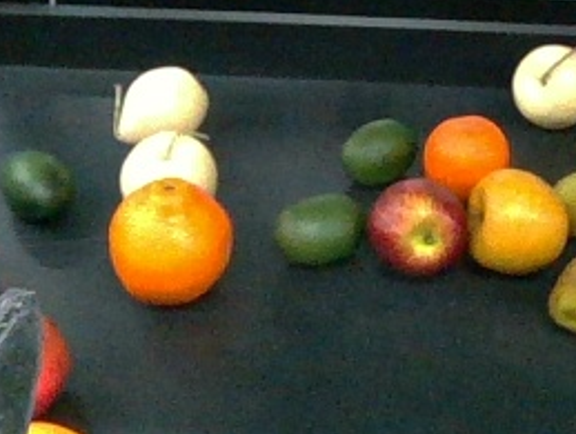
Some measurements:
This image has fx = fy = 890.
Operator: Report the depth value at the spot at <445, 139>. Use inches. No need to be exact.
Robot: 32 inches
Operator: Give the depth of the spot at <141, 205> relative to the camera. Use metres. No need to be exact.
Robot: 0.71 metres
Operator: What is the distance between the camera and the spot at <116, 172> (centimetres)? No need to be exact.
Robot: 88 centimetres
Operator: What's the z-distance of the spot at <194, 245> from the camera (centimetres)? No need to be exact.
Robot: 70 centimetres
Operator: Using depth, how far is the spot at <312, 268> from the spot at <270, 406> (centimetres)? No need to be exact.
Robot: 15 centimetres
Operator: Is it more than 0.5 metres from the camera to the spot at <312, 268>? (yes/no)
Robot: yes
